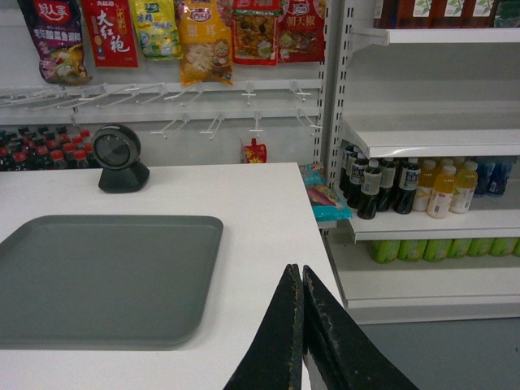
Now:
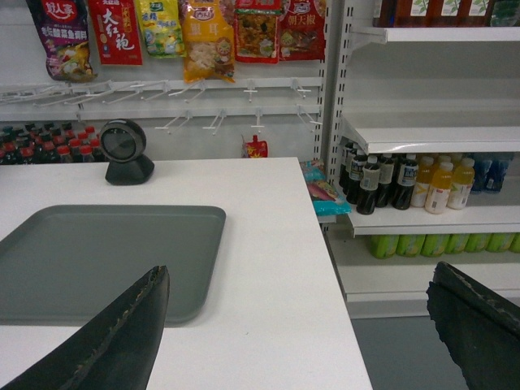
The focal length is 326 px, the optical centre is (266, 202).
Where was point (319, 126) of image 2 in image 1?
[319, 129]
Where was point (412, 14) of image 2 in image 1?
[414, 15]
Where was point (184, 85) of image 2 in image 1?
[180, 88]
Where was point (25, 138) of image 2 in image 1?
[18, 143]
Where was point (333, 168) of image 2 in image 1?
[333, 171]
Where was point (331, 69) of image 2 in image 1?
[331, 71]
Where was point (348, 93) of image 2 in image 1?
[348, 95]
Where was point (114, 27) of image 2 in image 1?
[109, 28]
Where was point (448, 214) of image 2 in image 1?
[450, 218]
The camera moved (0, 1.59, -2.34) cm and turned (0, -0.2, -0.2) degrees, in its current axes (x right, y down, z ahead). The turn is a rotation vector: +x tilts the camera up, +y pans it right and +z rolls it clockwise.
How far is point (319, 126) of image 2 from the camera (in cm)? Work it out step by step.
In image 1: (319, 129)
Lens distortion: small
Without the rotation = (319, 129) rotated by (0, 0.2, 0.2) degrees = (320, 129)
Disparity in y = 129 - 126 = 3 px, too small to triangulate
Estimated depth ≈ 124.7 cm
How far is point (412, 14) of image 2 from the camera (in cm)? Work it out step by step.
In image 1: (414, 15)
Lens distortion: small
Without the rotation = (414, 15) rotated by (0, 0.2, 0.2) degrees = (416, 15)
Disparity in x = 416 - 412 = 4 px, too small to triangulate
Estimated depth ≈ 86.2 cm
